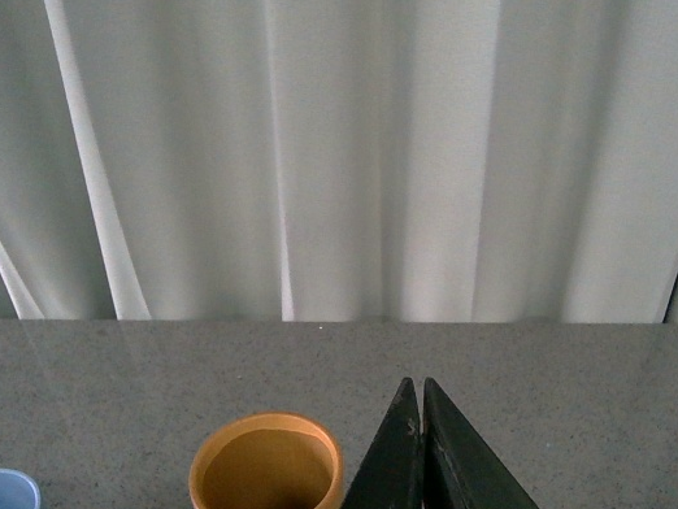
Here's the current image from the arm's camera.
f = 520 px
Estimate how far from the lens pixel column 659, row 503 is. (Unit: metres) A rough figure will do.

0.38 metres.

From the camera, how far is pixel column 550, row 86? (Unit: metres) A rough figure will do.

0.47 metres.

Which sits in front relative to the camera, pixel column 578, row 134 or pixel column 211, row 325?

Pixel column 578, row 134.

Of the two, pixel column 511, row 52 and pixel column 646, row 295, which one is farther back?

Pixel column 646, row 295.

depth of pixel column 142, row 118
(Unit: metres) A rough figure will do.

0.50 metres.

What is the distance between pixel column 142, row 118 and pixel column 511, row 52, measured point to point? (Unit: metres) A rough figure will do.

0.34 metres.

